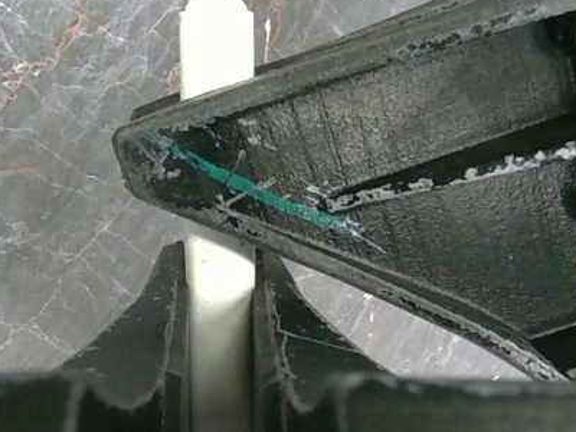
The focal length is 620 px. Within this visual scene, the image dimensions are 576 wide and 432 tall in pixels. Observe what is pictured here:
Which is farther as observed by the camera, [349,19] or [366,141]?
[349,19]

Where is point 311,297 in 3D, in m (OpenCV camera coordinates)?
(0.012, 0.044, 0.347)

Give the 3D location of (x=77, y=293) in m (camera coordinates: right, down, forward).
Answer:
(-0.086, 0.031, 0.247)

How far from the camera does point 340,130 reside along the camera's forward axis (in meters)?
0.10

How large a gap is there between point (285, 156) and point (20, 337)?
0.585ft

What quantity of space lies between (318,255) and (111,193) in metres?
0.15

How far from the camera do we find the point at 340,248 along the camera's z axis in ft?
0.36

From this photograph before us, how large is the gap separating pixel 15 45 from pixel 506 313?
0.17 m

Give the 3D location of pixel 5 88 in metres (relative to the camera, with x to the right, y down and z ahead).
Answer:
(-0.096, -0.043, 0.202)

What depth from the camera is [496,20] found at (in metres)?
0.09

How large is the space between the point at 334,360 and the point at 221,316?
23 mm

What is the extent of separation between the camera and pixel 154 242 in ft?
0.87

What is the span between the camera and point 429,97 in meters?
0.10

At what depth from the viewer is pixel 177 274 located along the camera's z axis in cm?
11.9

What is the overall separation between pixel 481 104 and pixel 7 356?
206 millimetres

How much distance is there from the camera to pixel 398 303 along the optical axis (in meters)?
0.11

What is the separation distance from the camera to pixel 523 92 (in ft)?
0.34

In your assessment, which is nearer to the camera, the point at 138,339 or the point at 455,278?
the point at 138,339

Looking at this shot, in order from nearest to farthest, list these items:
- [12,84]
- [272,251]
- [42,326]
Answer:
[272,251] < [12,84] < [42,326]

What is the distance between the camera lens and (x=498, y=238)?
0.367 feet

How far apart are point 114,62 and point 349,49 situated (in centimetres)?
15.3

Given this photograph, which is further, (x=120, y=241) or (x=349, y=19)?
(x=349, y=19)

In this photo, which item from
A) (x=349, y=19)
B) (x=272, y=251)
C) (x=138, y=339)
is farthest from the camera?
(x=349, y=19)
